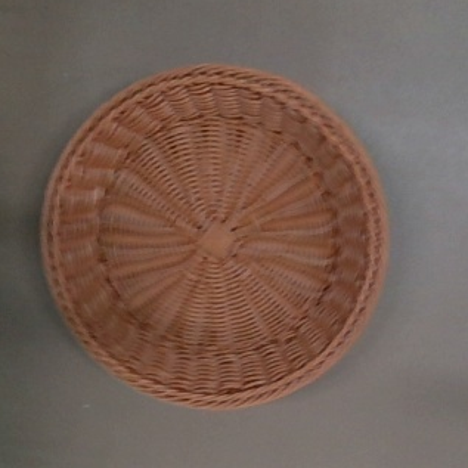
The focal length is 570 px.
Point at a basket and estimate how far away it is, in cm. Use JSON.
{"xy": [214, 217], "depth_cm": 52.5}
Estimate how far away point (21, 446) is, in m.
0.598
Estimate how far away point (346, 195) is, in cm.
49.6
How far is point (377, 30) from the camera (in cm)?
49.9
